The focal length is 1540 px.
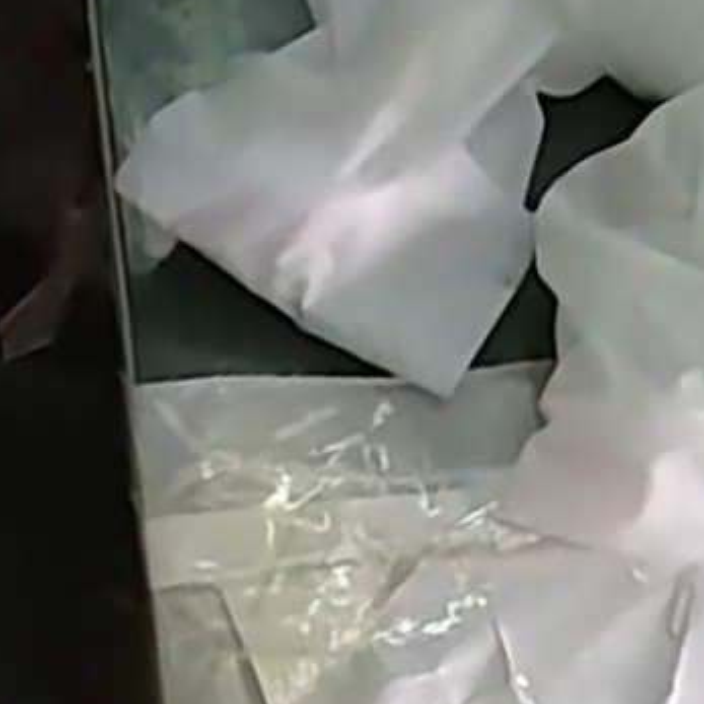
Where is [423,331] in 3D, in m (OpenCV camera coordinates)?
(0.018, -0.005, 0.412)

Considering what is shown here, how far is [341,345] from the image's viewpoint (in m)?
0.41

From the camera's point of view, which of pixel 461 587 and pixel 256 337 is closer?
pixel 461 587

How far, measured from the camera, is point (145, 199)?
15.91 inches

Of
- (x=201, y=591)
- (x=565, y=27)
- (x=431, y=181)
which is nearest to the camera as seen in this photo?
(x=201, y=591)

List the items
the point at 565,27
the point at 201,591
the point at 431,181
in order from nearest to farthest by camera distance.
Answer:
the point at 201,591
the point at 431,181
the point at 565,27

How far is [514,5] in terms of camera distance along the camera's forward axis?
1.502 feet

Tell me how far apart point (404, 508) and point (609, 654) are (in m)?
0.06

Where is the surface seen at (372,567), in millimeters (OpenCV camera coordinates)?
(5, 53, 382)

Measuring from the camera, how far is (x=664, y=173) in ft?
1.42

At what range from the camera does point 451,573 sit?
383 millimetres

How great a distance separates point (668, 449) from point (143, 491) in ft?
0.42

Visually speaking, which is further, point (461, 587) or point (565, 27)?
point (565, 27)

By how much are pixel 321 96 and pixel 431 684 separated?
0.15 m

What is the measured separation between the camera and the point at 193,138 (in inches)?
15.91

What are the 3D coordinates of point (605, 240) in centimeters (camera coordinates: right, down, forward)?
(6.5, -2.8, 40.9)

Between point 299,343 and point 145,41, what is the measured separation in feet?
0.38

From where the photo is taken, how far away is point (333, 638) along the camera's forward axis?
370mm

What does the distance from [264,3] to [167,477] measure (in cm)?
17.0

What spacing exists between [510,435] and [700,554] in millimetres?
57

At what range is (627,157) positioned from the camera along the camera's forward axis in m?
0.44

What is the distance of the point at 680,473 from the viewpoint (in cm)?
38.2

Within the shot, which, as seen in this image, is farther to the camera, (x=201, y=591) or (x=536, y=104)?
(x=536, y=104)
